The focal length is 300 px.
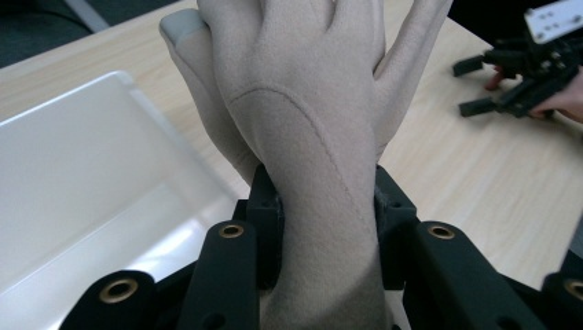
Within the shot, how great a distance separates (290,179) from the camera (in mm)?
82

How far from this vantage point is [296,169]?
0.267 ft

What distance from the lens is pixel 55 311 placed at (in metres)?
0.241

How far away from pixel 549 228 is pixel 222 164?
0.394 metres

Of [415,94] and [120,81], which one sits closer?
[120,81]

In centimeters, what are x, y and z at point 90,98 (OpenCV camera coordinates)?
(-13.0, -4.3, 19.3)

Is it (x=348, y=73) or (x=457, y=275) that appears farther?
(x=348, y=73)

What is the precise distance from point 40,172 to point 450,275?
0.824 ft

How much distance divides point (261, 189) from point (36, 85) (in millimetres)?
393

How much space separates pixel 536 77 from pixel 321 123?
0.421 meters

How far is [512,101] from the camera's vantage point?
1.223 feet

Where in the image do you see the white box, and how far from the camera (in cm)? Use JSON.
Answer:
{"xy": [83, 179], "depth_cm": 23.1}

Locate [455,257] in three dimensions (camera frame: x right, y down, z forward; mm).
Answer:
(35, 20, 63)

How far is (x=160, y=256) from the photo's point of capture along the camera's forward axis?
26.8 cm

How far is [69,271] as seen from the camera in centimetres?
25.4

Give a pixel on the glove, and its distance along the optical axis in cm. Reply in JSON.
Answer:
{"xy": [310, 103], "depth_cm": 8.3}

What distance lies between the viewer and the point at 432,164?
0.374 m

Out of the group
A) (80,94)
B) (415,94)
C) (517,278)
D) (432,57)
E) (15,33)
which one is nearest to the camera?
(80,94)

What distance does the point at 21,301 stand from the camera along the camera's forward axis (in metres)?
0.241
